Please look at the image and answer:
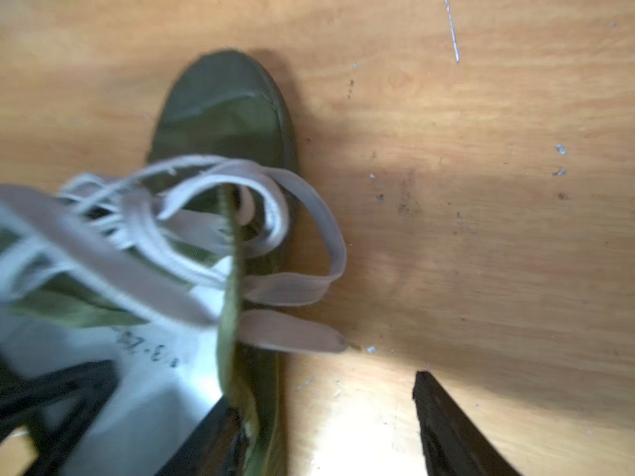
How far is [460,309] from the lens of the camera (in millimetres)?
129

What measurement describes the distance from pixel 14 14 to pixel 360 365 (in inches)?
20.35

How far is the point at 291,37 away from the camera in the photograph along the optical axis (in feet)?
0.62

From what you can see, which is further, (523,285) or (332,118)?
(332,118)

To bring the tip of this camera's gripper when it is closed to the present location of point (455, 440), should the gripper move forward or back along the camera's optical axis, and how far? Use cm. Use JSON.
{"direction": "back", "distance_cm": 3.1}

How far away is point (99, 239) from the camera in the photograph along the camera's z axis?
8.7 cm

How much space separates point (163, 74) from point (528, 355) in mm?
302

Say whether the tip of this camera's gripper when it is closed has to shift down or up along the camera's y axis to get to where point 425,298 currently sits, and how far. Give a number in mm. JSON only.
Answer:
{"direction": "up", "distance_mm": 21}

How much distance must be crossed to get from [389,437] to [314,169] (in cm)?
14.1

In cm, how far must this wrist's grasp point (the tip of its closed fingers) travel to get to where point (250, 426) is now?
3.2

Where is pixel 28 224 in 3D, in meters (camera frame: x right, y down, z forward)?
(-0.082, -0.004, 0.079)

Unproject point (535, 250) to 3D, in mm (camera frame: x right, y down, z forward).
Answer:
(103, 6, 123)

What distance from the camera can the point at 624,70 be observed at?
122 millimetres

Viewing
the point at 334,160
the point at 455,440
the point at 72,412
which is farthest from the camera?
the point at 334,160

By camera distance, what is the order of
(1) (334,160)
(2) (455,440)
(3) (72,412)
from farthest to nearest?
(1) (334,160) > (3) (72,412) > (2) (455,440)

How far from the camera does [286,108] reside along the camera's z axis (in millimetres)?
174

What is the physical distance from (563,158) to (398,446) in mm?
153

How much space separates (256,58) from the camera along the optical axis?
0.20 metres

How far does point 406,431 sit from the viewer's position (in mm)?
129

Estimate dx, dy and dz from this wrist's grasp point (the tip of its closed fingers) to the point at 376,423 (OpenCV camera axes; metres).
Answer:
(0.026, 0.037, 0.038)

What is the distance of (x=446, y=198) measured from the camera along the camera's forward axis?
5.46 inches

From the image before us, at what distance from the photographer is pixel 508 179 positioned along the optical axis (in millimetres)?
131

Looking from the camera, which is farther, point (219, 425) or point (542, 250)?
point (542, 250)

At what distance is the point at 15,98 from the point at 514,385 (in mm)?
483

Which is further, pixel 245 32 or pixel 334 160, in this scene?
pixel 245 32

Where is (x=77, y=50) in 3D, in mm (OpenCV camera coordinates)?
(-235, -172, 268)
